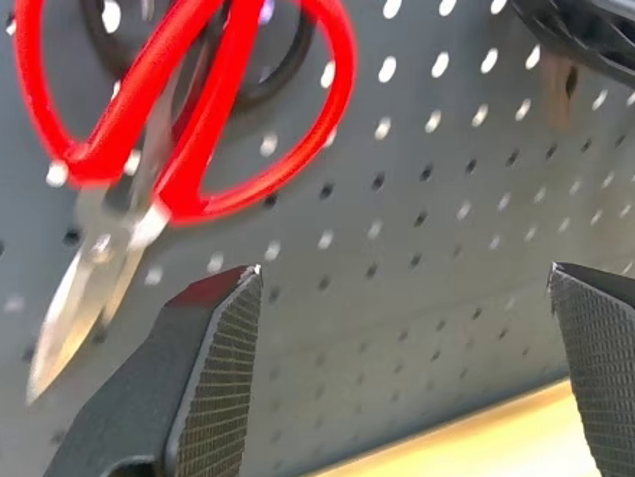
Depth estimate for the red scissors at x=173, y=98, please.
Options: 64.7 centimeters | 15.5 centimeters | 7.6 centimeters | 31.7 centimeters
15.5 centimeters
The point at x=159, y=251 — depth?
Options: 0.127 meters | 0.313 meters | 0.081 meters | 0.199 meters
0.199 meters
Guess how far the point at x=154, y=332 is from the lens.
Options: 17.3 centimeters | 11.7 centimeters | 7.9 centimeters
7.9 centimeters
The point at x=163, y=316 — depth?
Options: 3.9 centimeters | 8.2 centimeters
8.2 centimeters
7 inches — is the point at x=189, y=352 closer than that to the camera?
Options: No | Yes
Yes
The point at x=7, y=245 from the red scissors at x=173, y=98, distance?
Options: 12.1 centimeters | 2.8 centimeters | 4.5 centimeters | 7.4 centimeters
7.4 centimeters
